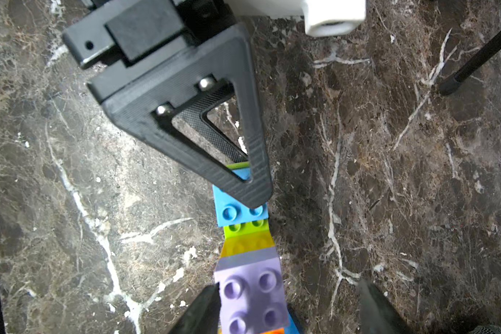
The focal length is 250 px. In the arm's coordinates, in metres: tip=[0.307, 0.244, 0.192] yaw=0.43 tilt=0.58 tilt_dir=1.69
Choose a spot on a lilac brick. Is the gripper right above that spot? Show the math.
Lilac brick: at (253, 294)
Where the gripper would land: (276, 269)
Error right in the picture ≈ -0.011 m
Error up in the picture ≈ -0.010 m
Picture right, in the arm's axes = (cos(yaw), sin(yaw)) = (cos(0.43), sin(0.43)) = (0.909, 0.417)
Picture up, in the arm's axes = (-sin(yaw), cos(yaw)) = (-0.417, 0.909)
Move = error right × picture right + error up × picture up = -0.011 × (0.909, 0.417) + (-0.010) × (-0.417, 0.909) = (-0.006, -0.014) m
Goal = tip + move = (0.307, 0.244) + (-0.006, -0.014) = (0.301, 0.230) m
Length of the move = √((-0.006)² + (-0.014)²) = 0.015 m
Lined up (within 0.02 m)? 0.015 < 0.02, so yes
